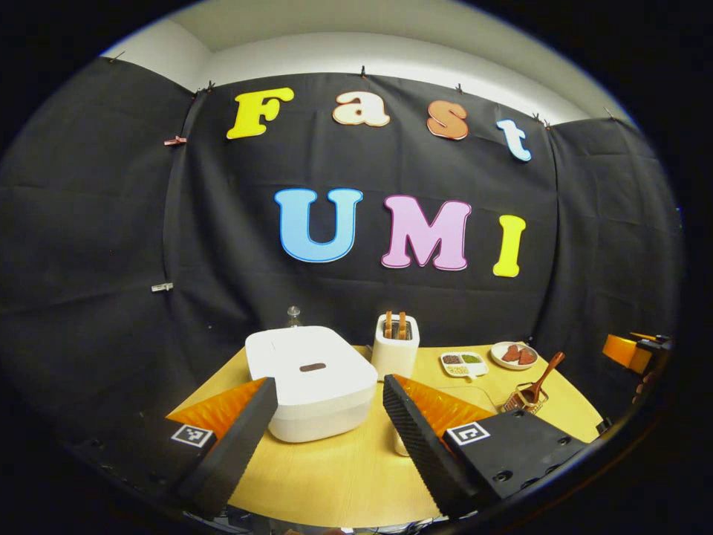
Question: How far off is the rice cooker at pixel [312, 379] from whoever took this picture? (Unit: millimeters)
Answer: 359 millimeters, roughly.

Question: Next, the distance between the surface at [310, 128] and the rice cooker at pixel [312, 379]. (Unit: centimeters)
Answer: Looks like 97.2 centimeters.

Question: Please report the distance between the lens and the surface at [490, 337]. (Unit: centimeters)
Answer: Its depth is about 93.6 centimeters.

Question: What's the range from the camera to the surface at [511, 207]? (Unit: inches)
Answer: Roughly 33.6 inches.

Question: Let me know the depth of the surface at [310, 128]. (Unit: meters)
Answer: Roughly 0.802 meters from the viewpoint.

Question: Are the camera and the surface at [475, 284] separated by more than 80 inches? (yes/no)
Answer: No.

